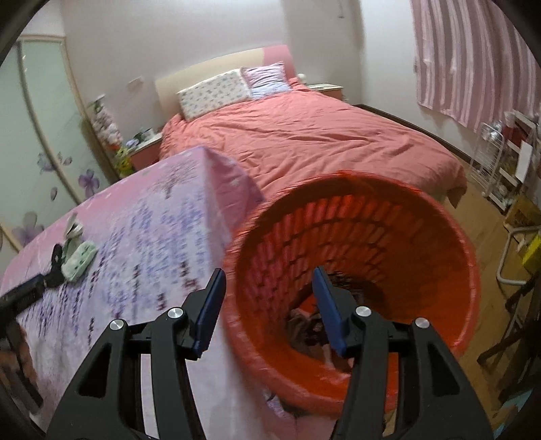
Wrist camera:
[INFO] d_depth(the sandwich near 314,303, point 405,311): not in the image
[INFO] the orange basket near 440,230 distance to camera: 223 millimetres
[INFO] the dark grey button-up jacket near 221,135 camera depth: not in view
